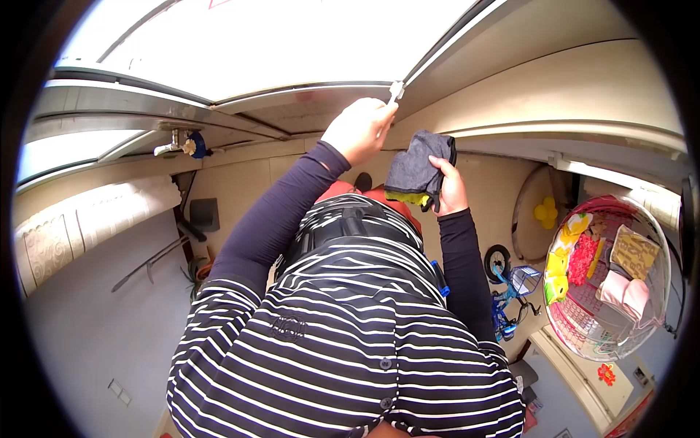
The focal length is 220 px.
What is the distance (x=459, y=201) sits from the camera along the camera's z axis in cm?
37.0

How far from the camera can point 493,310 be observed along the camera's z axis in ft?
4.898

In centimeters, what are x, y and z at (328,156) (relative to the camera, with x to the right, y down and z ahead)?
(-3.8, -10.5, 32.1)

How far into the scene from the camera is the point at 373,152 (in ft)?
1.100

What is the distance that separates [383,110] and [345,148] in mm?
86

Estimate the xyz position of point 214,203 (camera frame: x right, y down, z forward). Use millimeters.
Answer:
(-946, -161, 1292)

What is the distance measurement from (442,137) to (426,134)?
0.110 ft

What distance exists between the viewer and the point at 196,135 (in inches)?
19.94

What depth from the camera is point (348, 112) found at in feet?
1.026

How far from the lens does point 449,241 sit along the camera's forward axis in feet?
1.299

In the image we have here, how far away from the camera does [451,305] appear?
0.407 metres

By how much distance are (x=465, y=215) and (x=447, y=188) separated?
59 millimetres

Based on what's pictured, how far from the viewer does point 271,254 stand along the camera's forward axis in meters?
0.335

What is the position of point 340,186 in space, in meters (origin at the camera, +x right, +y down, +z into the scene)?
(-0.040, -0.114, 0.612)

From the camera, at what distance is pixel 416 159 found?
1.318 ft

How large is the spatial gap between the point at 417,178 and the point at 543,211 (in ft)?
5.910

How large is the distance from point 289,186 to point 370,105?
17.6 centimetres
